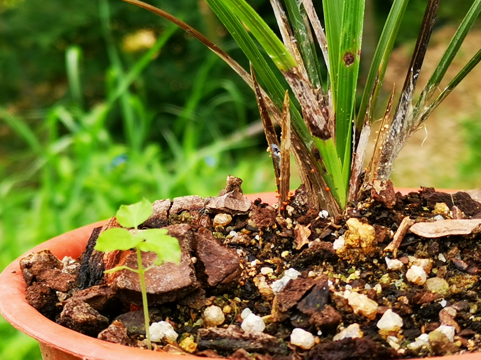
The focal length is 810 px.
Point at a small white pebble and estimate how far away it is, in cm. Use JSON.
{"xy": [162, 331], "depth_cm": 22.4}
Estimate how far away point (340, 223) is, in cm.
25.5
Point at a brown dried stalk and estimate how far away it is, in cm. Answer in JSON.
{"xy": [268, 129], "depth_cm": 25.9}
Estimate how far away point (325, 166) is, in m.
0.259
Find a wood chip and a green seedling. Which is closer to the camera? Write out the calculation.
Wood chip: pixel (399, 235), depth ≈ 24.4 cm
Green seedling: pixel (140, 244), depth ≈ 21.2 cm
Depths: 21.2 < 24.4
Closer: green seedling
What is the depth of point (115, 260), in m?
0.242
